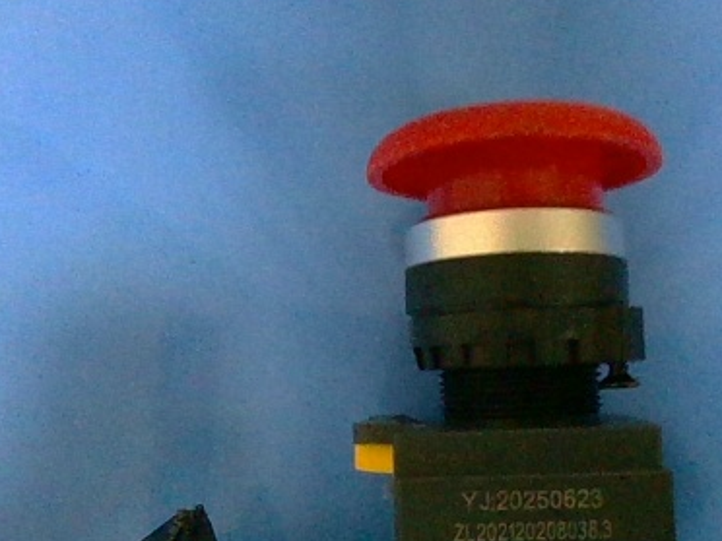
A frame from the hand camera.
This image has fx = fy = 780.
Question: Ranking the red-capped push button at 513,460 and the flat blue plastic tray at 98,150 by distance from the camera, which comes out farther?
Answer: flat blue plastic tray

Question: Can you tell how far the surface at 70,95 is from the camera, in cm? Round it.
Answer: 13

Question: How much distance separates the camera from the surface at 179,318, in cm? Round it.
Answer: 12

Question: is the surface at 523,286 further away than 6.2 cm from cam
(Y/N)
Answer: Y.

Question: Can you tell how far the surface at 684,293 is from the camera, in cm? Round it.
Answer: 12

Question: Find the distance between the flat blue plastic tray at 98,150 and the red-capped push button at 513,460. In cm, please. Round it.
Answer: 8

